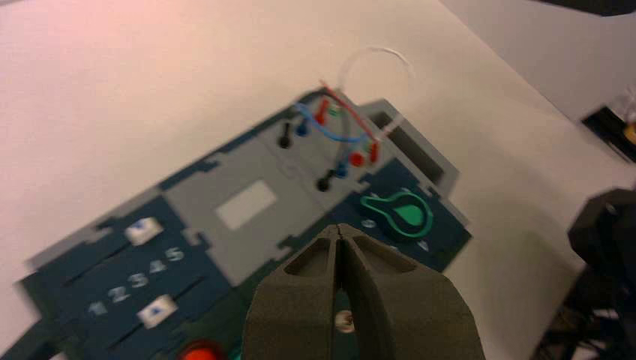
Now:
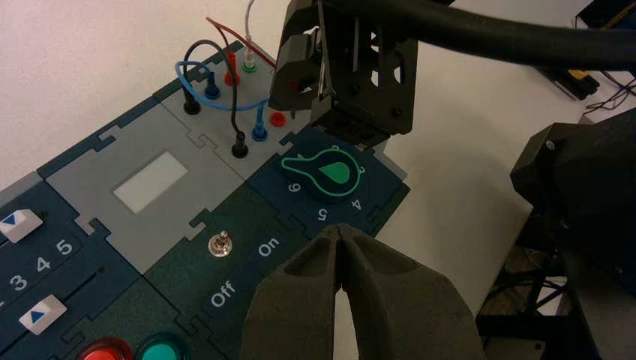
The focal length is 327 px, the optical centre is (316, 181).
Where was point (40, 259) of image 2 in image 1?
[153, 263]
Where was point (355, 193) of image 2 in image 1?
[424, 235]
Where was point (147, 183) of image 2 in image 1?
[243, 205]
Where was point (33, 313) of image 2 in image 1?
[151, 309]
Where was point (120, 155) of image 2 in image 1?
[222, 178]
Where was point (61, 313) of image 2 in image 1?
[172, 311]
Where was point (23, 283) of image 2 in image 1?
[139, 282]
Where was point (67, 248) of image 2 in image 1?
[177, 255]
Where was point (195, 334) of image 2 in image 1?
hidden
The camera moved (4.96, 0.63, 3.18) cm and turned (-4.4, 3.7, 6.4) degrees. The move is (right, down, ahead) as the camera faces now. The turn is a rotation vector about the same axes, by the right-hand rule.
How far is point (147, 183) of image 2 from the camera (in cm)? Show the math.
Match in image 1: (243, 205)
Lens distortion: small
With the camera's turn undone = (243, 205) rotated by (4.4, -3.7, -6.4) degrees = (223, 189)
Parallax in x = 223 - 147 = 76 px
Pixels from centre = 223 - 316 = -93 px
Depth = (focal length × move right - pixels from centre × move ahead) / parallax = (327 × 4.96 - (-93) × 3.18) / 76 = (1621.92 - (-295.74)) / 76 = 1917.66 / 76 = 25.2 cm
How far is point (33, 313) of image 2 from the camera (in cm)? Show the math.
Match in image 1: (151, 309)
Lens distortion: small
With the camera's turn undone = (151, 309) rotated by (4.4, -3.7, -6.4) degrees = (143, 303)
Parallax in x = 143 - 33 = 110 px
Pixels from centre = 143 - 316 = -173 px
Depth = (focal length × move right - pixels from centre × move ahead) / parallax = (327 × 4.96 - (-173) × 3.18) / 110 = (1621.92 - (-550.14)) / 110 = 2172.06 / 110 = 19.7 cm
